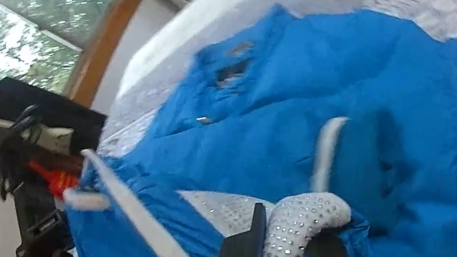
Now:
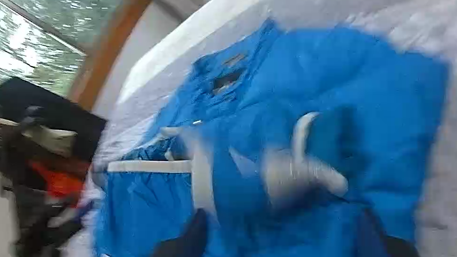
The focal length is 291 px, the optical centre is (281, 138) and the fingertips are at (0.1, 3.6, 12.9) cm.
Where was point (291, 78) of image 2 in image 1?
[310, 69]
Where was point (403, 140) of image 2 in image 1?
[451, 142]
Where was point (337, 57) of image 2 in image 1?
[362, 44]
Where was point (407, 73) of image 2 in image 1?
[448, 61]
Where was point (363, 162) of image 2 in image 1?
[405, 171]
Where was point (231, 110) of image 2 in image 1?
[241, 105]
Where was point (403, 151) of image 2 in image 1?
[451, 155]
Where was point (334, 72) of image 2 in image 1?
[360, 61]
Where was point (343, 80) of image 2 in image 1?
[372, 71]
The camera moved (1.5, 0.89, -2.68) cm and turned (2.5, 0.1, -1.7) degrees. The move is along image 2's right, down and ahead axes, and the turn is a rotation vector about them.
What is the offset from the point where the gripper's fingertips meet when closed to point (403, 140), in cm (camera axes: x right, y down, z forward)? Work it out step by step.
In image 1: (451, 142)
Lens distortion: too large to triangulate
Depth by eye ≈ 15.0 cm
Right of the camera ≈ 6.8 cm
Down from the camera ≈ 0.1 cm
From the fingertips = (right, down, depth) - fingertips = (6.8, 0.1, 15.0) - (0.1, 3.6, 12.9) = (6.7, -3.5, 2.1) cm
Between the fingers? no
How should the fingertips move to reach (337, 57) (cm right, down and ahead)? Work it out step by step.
In image 1: (362, 44)
Lens distortion: too large to triangulate
Depth by eye ≈ 23.3 cm
Right of the camera ≈ 4.7 cm
Down from the camera ≈ -6.8 cm
From the fingertips = (right, down, depth) - fingertips = (4.7, -6.8, 23.3) - (0.1, 3.6, 12.9) = (4.6, -10.4, 10.4) cm
Between the fingers? no
